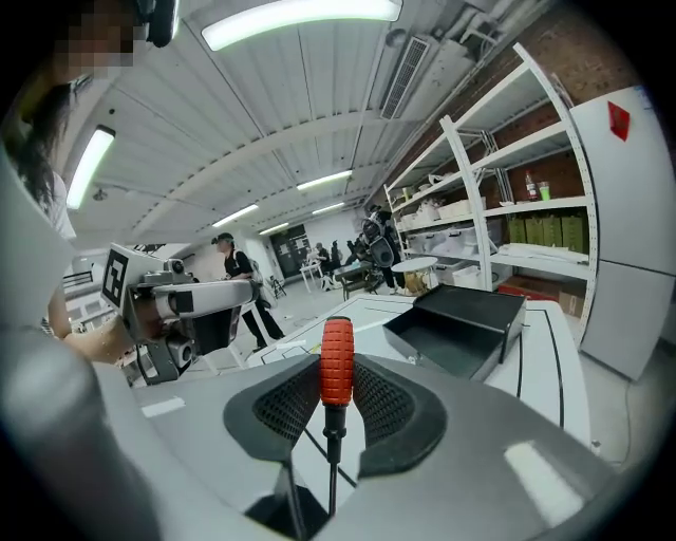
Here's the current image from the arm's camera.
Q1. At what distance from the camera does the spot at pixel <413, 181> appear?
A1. About 8.6ft

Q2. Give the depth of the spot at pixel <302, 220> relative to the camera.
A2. About 16.4ft

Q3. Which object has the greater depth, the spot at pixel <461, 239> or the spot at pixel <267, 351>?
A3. The spot at pixel <461, 239>

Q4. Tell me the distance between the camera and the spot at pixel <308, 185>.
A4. About 10.4ft

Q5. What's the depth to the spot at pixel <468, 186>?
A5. About 3.7ft

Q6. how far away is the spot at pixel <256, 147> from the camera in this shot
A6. About 5.8ft

